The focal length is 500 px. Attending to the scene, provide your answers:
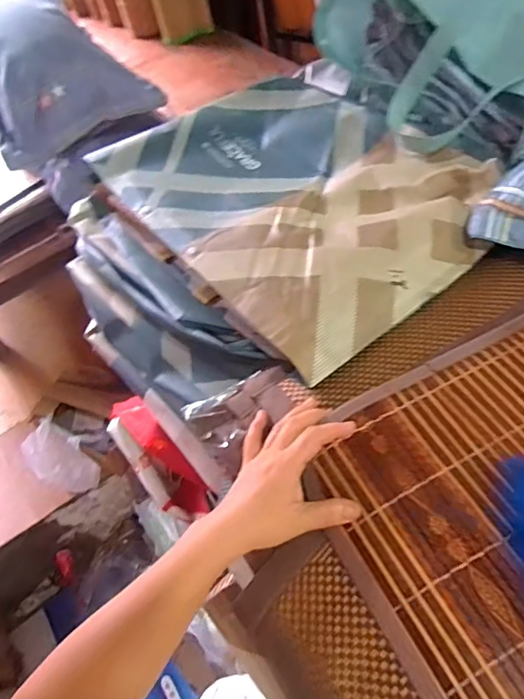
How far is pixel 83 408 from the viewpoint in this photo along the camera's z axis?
1.42 m

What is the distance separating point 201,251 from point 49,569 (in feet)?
4.03

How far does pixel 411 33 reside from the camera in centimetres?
74.0

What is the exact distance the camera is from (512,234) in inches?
22.56

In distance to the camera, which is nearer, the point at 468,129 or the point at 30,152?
the point at 468,129

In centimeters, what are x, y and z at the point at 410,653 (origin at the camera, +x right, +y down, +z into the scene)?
(11.0, 22.4, 36.8)

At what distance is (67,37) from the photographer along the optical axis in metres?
1.07

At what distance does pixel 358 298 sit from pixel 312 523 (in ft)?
0.83

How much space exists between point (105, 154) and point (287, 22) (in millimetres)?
1187

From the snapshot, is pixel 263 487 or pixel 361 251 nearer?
pixel 263 487

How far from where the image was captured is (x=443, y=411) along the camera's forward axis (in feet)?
1.53

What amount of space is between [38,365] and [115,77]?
94.9 centimetres

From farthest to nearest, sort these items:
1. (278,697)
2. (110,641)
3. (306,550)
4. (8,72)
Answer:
(8,72)
(278,697)
(306,550)
(110,641)

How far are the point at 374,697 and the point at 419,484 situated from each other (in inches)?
6.41

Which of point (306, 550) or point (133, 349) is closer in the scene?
point (306, 550)

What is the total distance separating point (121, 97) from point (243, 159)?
533 mm

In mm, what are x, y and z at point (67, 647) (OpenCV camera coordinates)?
(-151, 231, 387)

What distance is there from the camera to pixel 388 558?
40.1 centimetres

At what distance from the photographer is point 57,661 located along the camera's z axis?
38.0 cm

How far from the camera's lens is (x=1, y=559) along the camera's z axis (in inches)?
50.20

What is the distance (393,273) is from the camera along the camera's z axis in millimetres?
572

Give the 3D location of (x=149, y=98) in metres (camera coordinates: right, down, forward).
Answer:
(-0.263, -0.584, 1.160)

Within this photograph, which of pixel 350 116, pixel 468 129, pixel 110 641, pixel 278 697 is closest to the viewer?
pixel 110 641
